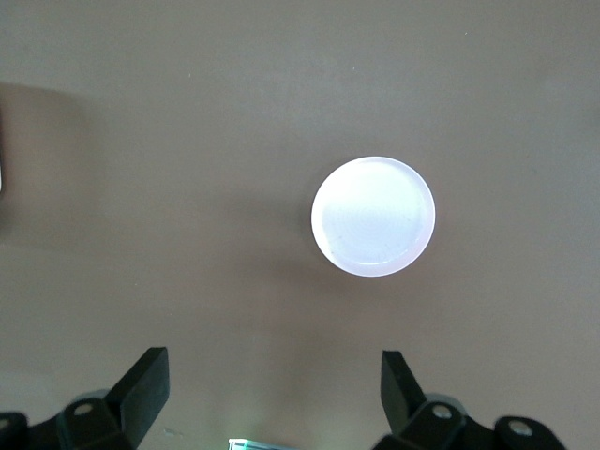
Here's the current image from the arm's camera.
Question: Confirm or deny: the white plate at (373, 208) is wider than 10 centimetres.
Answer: yes

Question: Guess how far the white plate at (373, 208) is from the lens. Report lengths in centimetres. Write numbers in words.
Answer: fifty-six centimetres

